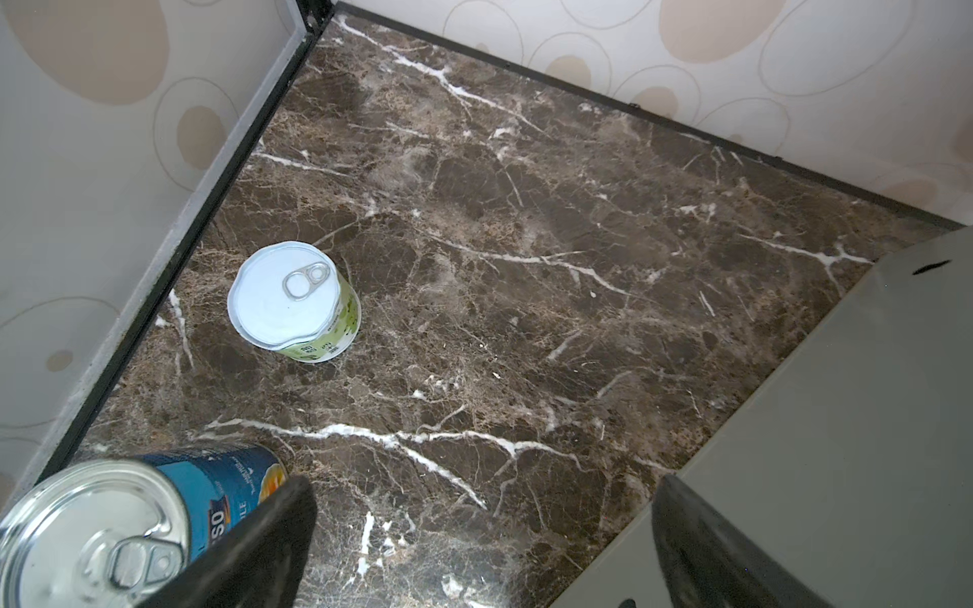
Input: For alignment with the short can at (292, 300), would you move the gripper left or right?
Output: left
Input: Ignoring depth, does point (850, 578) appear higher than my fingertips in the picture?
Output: no
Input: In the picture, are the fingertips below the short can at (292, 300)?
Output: yes
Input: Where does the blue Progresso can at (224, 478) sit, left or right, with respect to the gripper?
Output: left
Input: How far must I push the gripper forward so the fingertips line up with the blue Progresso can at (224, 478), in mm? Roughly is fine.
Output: 74
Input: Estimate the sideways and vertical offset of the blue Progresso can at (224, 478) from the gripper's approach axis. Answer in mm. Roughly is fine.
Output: left 146 and down 84
